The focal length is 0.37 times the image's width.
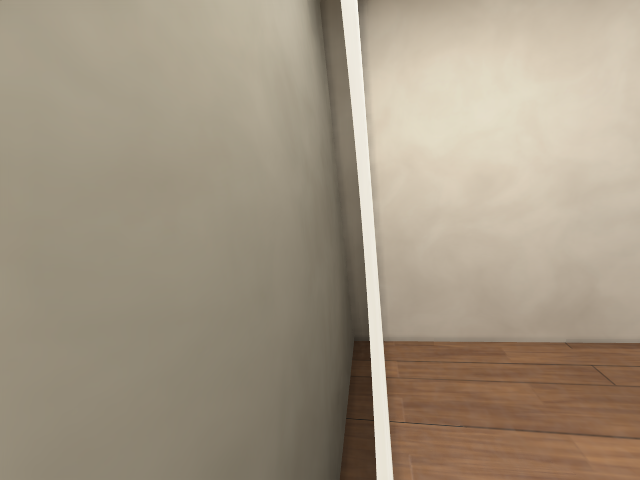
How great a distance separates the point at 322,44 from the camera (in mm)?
1393

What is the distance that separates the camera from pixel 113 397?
0.195 metres

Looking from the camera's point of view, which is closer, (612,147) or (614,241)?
(612,147)

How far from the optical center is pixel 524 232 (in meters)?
1.472

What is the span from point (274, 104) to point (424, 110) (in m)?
1.155

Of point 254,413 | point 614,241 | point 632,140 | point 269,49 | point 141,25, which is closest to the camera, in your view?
point 141,25

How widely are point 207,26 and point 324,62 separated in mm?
1276

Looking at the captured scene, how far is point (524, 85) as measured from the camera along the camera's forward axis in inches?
51.96

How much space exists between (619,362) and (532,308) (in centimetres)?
43.0

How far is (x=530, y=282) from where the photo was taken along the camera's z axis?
60.07 inches

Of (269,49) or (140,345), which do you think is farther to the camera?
(269,49)

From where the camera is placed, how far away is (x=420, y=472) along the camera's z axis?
0.978 metres

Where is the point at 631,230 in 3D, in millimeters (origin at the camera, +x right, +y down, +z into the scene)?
(1650, -50, 1374)

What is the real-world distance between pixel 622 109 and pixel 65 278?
2.088m

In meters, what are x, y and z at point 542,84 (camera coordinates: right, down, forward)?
(1.120, -0.783, 1.305)

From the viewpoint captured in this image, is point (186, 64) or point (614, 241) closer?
point (186, 64)

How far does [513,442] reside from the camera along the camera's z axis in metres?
1.043

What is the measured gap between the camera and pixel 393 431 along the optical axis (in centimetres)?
114.8

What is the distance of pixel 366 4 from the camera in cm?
136.9

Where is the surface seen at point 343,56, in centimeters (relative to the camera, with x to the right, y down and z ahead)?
(13.1, -102.2, 144.4)

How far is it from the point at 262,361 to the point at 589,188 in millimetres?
1842

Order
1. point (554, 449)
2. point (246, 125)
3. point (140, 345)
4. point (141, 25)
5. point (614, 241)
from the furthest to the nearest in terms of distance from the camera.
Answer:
point (614, 241)
point (554, 449)
point (246, 125)
point (141, 25)
point (140, 345)

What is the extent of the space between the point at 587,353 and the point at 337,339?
1.467 metres
